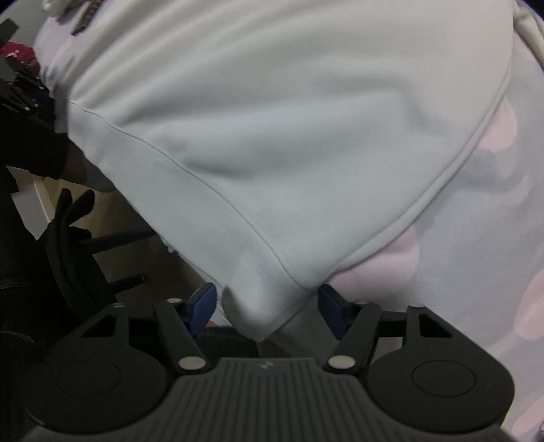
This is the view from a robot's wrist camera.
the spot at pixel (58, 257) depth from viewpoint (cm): 29
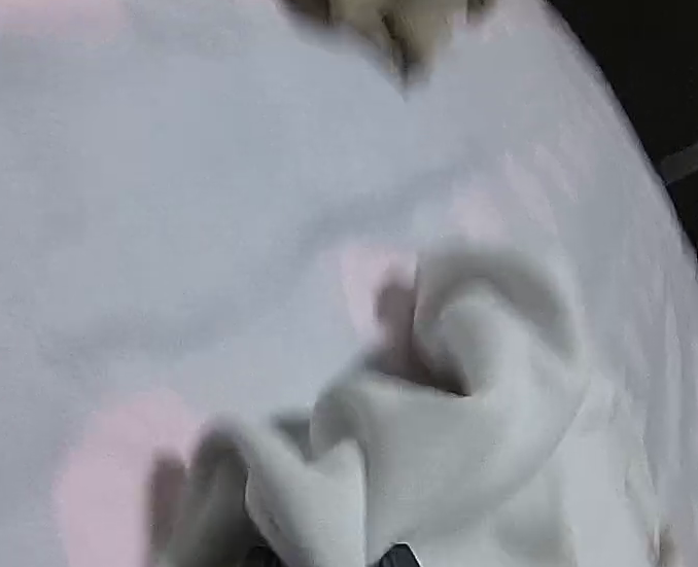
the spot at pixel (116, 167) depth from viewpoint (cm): 20
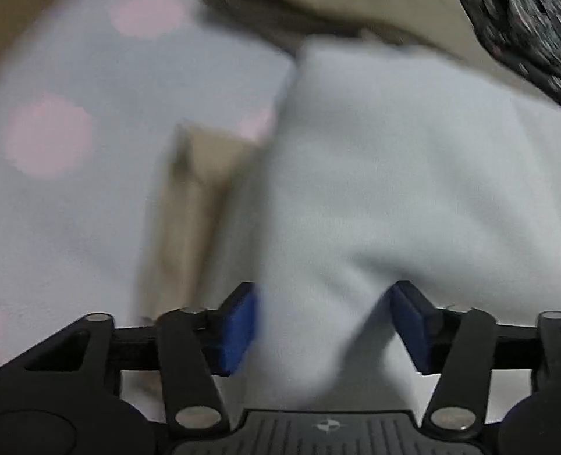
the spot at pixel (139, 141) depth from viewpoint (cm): 29
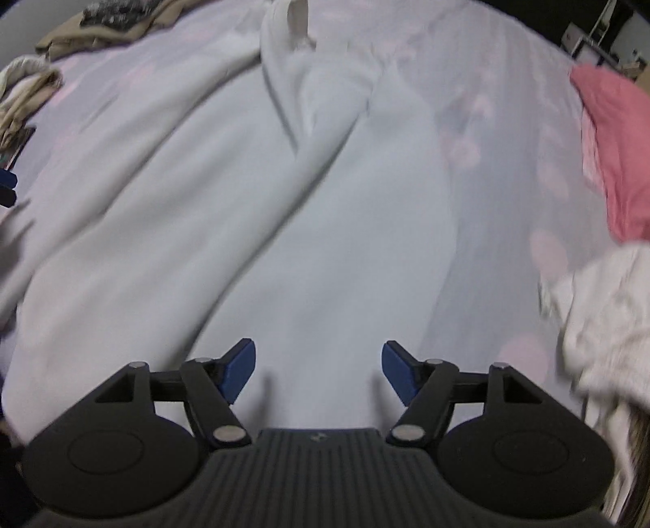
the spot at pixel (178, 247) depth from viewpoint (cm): 23
